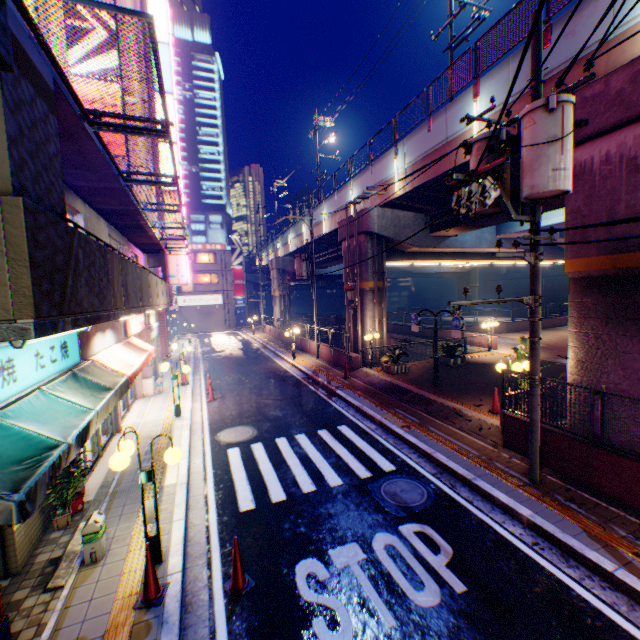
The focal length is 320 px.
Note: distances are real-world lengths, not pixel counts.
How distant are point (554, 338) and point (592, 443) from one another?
22648 millimetres

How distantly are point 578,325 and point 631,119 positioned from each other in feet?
15.6

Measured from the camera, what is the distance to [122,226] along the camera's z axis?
38.5 feet

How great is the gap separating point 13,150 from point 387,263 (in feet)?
65.0

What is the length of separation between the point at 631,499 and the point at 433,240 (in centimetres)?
1580

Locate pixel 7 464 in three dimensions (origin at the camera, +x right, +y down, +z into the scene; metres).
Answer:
(-3.35, 1.55, 3.43)

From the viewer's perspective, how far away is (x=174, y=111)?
77.1ft

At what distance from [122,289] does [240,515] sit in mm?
5305

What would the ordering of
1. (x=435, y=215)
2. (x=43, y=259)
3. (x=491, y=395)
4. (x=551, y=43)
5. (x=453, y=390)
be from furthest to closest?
(x=435, y=215), (x=453, y=390), (x=491, y=395), (x=551, y=43), (x=43, y=259)

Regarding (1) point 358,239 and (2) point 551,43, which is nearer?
(2) point 551,43

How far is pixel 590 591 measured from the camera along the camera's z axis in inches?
192

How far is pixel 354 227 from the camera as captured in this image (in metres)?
18.9

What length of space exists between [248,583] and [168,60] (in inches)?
1215

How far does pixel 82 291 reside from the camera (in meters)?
4.00

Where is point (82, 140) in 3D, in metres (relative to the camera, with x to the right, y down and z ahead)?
(-4.08, -3.09, 5.50)

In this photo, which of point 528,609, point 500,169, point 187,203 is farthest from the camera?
point 187,203

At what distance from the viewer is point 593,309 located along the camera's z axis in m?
8.05

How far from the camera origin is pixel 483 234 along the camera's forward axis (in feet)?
68.9

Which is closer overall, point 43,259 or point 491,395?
point 43,259

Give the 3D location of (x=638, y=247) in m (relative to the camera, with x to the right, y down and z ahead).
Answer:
(7.08, -1.61, 7.11)

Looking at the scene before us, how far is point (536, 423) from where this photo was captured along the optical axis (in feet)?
23.4

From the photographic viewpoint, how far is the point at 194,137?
7075 cm
